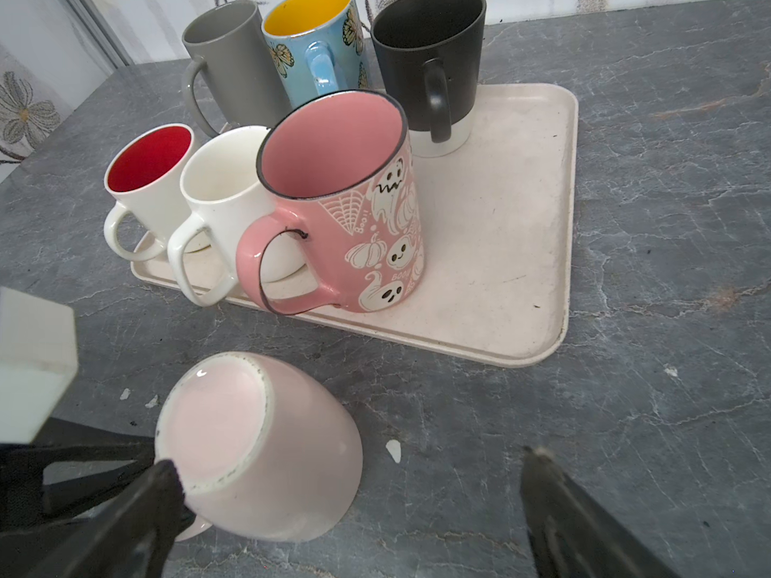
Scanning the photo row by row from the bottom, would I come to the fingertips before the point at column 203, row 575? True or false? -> false
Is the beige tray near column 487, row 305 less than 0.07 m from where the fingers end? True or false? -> false
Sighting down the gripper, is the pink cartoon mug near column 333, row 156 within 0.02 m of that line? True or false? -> false
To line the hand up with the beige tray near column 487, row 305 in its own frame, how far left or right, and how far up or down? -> right by 0.098 m, down by 0.043 m
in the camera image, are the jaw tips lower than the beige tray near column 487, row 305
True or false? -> true
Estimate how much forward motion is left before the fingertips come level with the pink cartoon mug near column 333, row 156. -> 0.186 m
